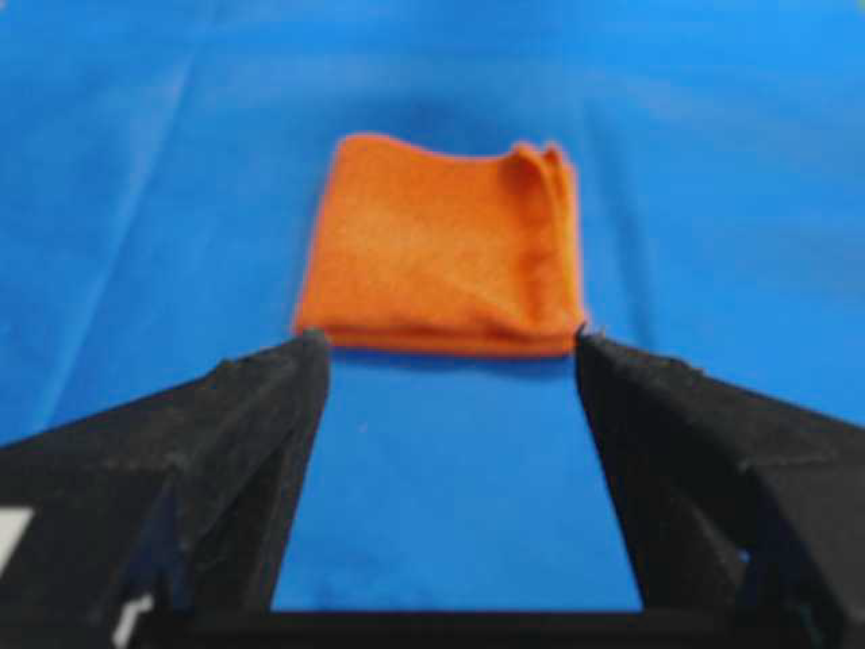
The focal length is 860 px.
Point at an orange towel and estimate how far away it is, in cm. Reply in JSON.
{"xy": [446, 253], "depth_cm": 45.5}
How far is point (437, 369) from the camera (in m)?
0.423
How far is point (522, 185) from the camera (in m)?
0.484
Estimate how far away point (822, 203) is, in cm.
51.9
